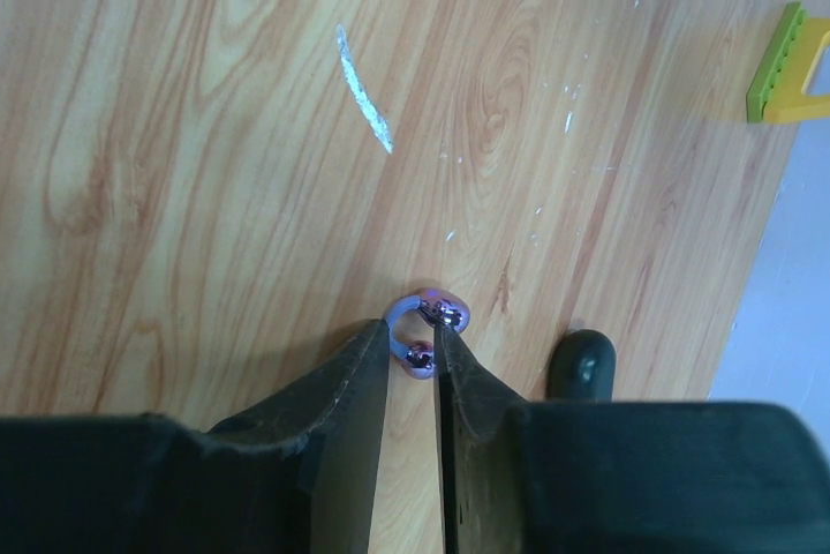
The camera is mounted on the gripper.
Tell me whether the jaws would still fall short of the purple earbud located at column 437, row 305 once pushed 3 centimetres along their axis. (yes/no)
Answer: no
